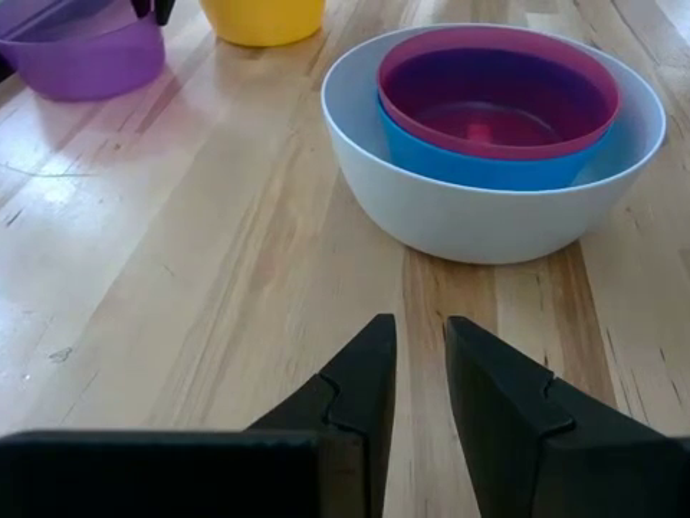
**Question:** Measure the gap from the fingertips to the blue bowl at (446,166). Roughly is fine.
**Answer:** 11 centimeters.

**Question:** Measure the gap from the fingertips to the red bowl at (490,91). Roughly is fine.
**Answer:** 22 centimeters.

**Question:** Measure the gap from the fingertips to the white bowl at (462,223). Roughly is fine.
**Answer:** 9 centimeters.

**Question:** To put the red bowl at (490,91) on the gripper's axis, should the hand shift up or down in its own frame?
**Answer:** Up.

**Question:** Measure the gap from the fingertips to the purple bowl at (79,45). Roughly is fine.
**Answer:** 33 centimeters.

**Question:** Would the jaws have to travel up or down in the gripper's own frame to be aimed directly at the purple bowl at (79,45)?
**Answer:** Up.

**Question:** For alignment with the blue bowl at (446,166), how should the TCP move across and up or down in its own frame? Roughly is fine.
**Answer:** 2 centimeters right / 3 centimeters up.

